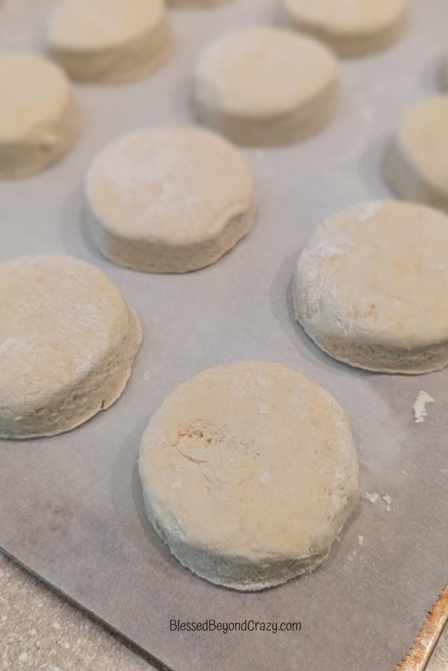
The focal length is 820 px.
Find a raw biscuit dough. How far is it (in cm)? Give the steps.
Location: (249, 474)
Endpoints: (249, 361), (249, 588)
Size in pixels = 588 - 361 = 227 px
Physical size ~ 6.6 cm
Depth = focal length * physical size / size in pixels = 820 * 6.6 / 227 = 23.8 cm
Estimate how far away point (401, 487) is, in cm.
25.1
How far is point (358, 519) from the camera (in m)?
0.246
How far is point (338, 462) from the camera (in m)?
0.241
